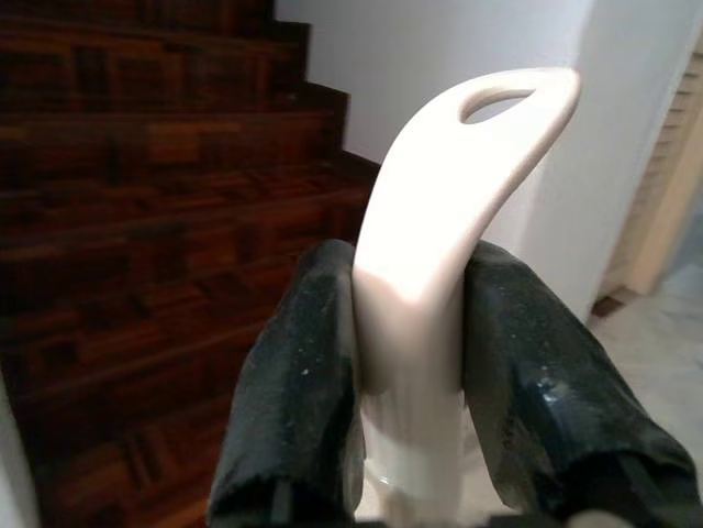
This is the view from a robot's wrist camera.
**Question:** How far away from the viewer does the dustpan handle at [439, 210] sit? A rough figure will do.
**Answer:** I'd say 7 cm.

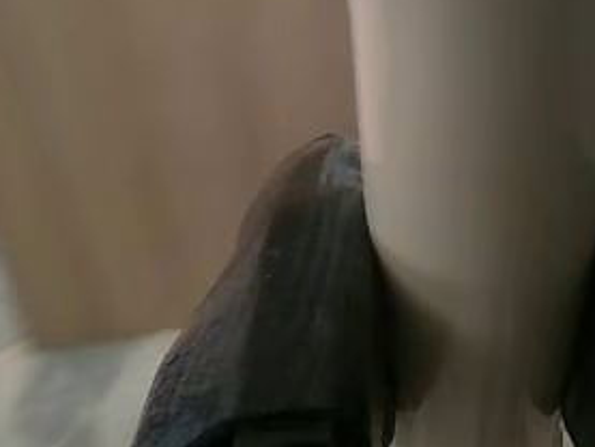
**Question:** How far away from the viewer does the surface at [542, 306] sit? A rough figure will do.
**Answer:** I'd say 8 cm.

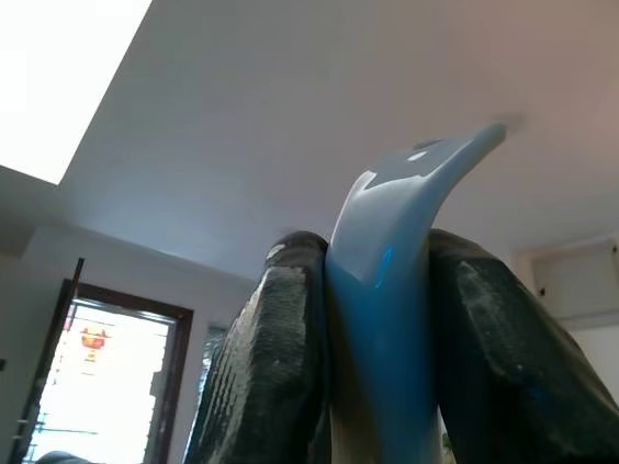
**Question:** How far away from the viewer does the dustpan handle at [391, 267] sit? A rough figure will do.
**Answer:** I'd say 7 cm.

